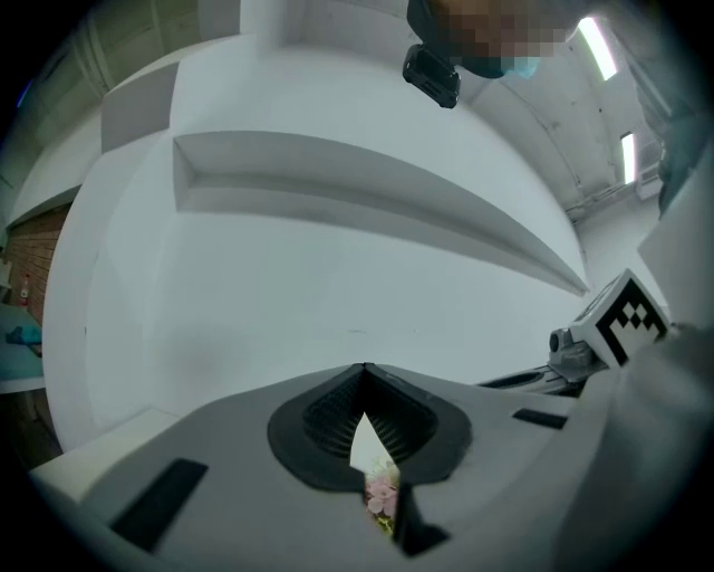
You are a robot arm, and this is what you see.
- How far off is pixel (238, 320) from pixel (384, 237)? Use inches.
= 18.3
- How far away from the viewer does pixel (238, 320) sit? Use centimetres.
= 34.7
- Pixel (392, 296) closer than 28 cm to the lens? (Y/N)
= N.
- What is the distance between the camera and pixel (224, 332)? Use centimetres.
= 33.1
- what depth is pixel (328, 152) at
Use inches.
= 14.8
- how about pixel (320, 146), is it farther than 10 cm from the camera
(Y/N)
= Y.
